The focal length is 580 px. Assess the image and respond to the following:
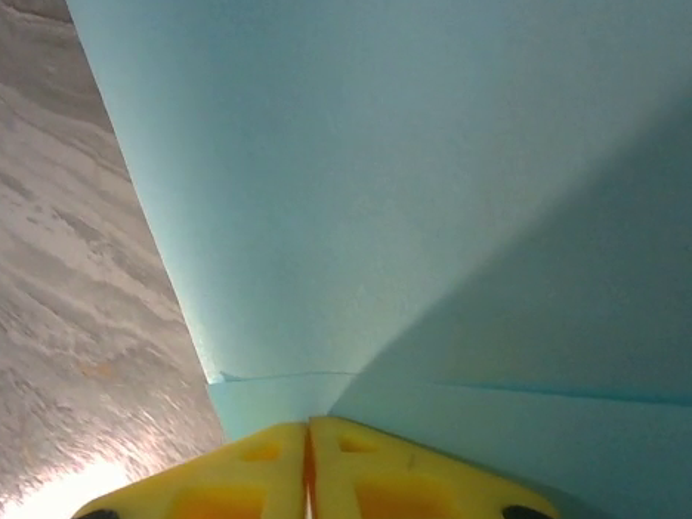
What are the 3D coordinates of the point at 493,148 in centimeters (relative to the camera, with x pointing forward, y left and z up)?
(6.4, -1.6, 1.2)

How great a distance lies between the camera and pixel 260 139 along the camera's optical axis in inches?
3.11

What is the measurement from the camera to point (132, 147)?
0.093 meters

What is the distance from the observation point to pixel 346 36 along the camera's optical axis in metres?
0.068

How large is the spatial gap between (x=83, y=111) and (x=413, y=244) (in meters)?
0.064

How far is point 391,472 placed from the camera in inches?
2.90

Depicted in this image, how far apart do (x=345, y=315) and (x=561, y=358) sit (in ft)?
0.093

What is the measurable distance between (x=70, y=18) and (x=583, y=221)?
85 mm

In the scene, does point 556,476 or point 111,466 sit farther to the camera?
point 111,466

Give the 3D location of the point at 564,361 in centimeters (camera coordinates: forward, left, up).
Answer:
(6.9, -2.5, -1.2)

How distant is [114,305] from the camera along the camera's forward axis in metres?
0.111

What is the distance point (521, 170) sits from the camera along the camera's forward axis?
6.4 cm

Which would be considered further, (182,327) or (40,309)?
(40,309)

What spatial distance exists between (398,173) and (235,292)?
3.5cm

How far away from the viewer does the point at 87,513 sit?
0.063 meters

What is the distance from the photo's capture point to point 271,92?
0.247 feet

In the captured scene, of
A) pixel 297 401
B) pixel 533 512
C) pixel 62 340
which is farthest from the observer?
pixel 62 340

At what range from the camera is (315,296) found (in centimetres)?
8.4

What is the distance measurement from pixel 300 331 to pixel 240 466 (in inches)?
0.84

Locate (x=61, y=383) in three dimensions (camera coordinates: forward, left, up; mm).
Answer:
(133, 67, -29)

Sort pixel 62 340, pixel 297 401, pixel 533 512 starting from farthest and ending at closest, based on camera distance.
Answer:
pixel 62 340 > pixel 297 401 > pixel 533 512

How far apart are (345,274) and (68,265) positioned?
67mm

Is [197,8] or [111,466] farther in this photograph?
[111,466]
